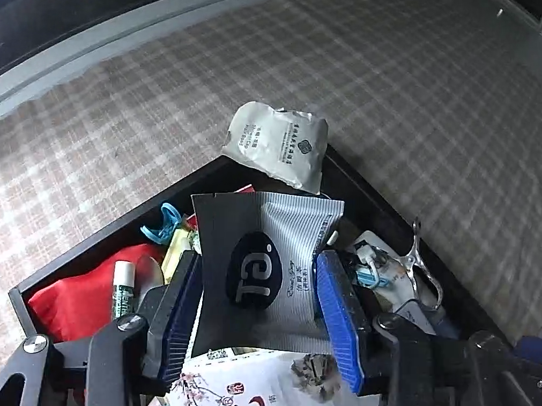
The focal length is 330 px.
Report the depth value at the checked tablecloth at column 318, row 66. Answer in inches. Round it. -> 18 in
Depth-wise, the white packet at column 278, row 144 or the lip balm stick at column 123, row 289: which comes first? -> the lip balm stick
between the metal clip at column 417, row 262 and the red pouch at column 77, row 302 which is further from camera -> the metal clip
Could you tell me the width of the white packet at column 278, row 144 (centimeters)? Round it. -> 6 cm
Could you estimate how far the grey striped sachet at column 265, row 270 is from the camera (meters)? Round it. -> 0.13 m
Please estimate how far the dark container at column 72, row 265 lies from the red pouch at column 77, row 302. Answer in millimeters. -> 35 mm
